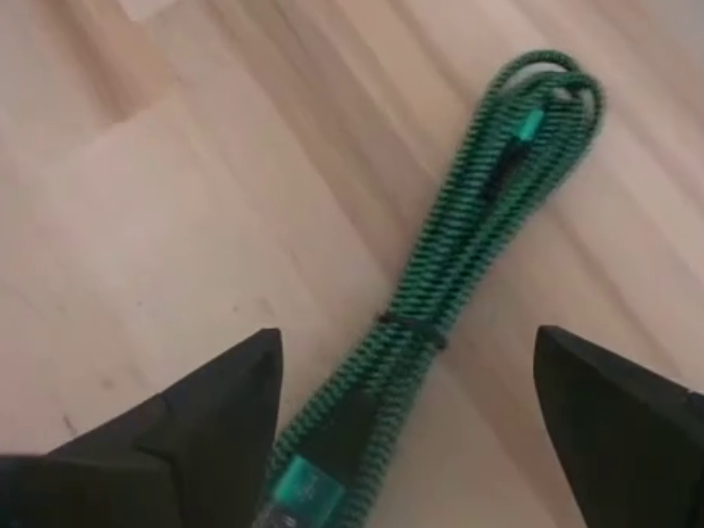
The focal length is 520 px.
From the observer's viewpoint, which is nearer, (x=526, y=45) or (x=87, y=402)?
(x=87, y=402)

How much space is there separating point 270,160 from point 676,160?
12.1cm

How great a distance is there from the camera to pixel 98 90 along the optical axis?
6.18 inches

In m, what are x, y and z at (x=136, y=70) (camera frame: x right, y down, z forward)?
(-0.066, -0.059, 0.158)

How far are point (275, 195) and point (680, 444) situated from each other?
11.5 centimetres

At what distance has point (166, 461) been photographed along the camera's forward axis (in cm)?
5.6

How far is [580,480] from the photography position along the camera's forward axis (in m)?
0.088

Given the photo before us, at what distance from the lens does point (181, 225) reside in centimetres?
14.8

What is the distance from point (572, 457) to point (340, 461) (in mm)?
52

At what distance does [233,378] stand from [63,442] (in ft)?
0.286

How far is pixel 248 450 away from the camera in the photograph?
0.273 feet

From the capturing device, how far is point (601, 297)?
0.144m

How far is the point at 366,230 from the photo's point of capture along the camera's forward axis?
148 millimetres

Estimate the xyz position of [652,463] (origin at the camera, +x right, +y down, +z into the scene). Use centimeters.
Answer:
(4.1, 2.7, 7.0)

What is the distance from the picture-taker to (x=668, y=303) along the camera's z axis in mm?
143

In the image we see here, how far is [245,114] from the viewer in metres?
0.155

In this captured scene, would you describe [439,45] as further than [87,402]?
Yes

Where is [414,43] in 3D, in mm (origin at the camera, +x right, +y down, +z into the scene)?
(20, -69, 160)

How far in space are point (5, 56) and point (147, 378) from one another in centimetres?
11.0
